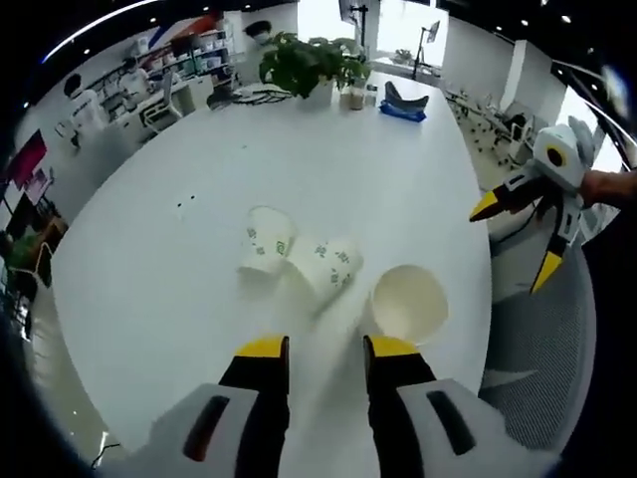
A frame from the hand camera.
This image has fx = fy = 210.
What's the depth to pixel x=326, y=60? Measure in cm. Reply in plain English. -> The distance between the lens and pixel x=326, y=60 is 48.0 centimetres.
Quick one: depth of pixel x=171, y=210? Measure in cm. Reply in plain English. -> The distance from the camera to pixel x=171, y=210 comes out to 35.4 centimetres.
what is distance between pixel x=441, y=281 and pixel x=296, y=68
Measure in cm. Reply in plain English. -> Taking depth into account, pixel x=441, y=281 and pixel x=296, y=68 are 70.0 centimetres apart.
